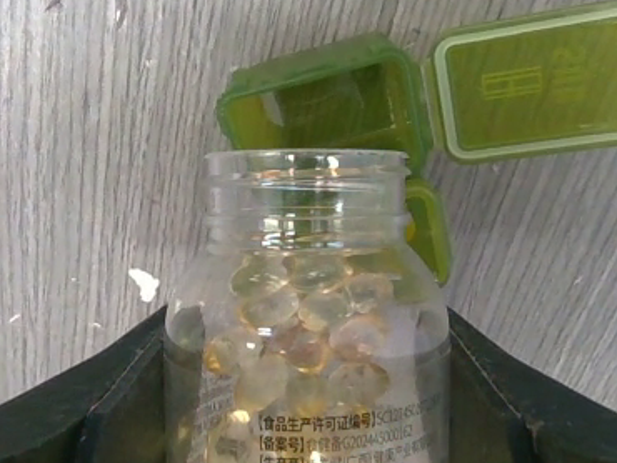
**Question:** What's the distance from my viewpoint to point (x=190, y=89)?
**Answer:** 14.8 cm or so.

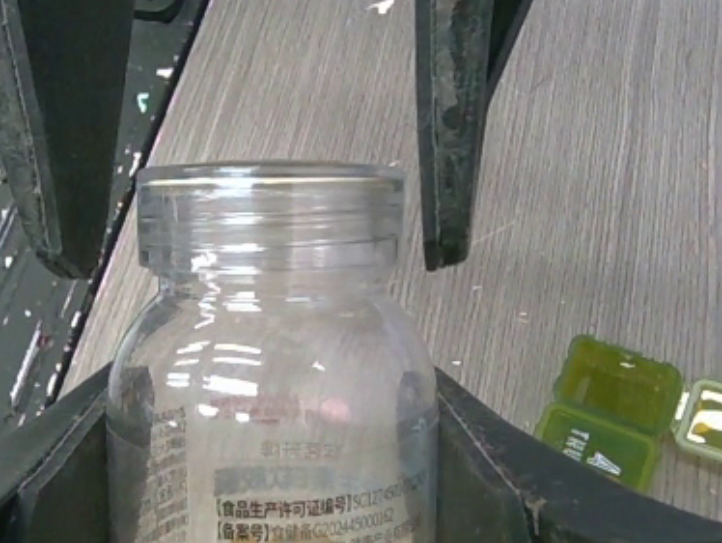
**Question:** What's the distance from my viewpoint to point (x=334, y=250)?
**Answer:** 10.0 cm or so.

